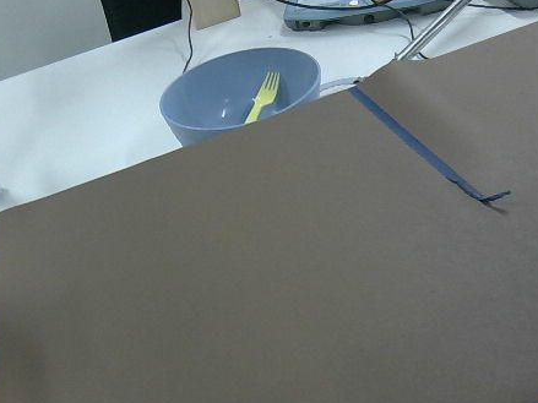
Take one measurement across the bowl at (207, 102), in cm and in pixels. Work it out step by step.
Actual size ~ 19.7 cm
Edge pixels: (162, 116), (315, 61)
Apparent size = sqrt((315 - 162)**2 + (116 - 61)**2) = 163 px
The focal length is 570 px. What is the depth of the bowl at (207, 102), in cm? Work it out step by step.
Distance = focal length * actual size / apparent size = 570 * 19.7 / 163 = 68.9 cm
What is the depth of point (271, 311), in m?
0.402
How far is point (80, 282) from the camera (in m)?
0.470
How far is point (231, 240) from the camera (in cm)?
46.6
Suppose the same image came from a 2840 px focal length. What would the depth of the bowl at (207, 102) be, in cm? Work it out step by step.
Distance = focal length * actual size / apparent size = 2840 * 19.7 / 163 = 343.2 cm
